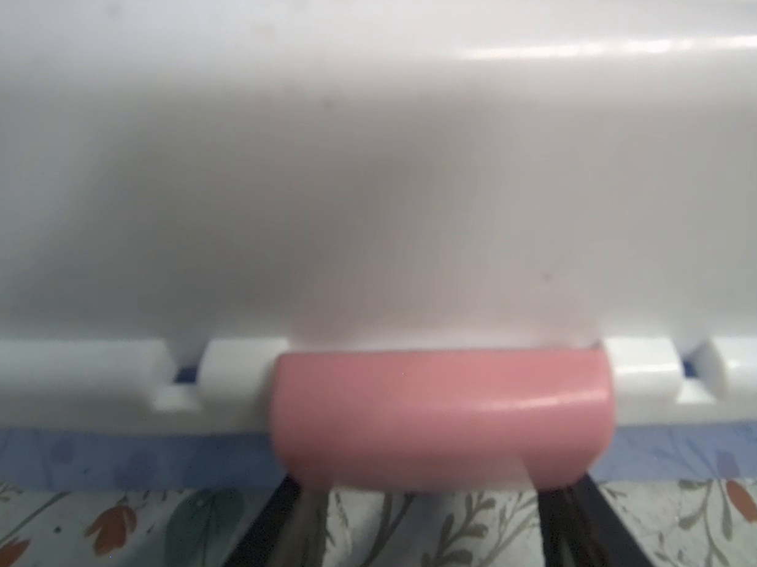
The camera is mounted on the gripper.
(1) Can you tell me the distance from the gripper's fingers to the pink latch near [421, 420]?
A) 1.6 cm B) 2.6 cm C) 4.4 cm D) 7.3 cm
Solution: C)
